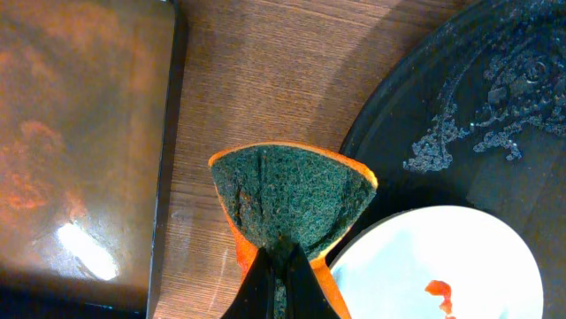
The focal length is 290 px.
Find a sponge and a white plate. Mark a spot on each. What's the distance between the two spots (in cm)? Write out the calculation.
Sponge: pixel (295, 190), depth ≈ 9.2 cm
White plate: pixel (448, 244), depth ≈ 22.1 cm
Gap in the image plane ≈ 13.6 cm
Depth gap = 22.1 - 9.2 = 12.9 cm
Straight-line distance = sqrt(gap in the image plane^2 + depth gap^2) = sqrt(13.6^2 + 12.9^2) = 18.7 cm
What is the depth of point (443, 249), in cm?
22.3
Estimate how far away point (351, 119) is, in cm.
21.4
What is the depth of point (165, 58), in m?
0.203
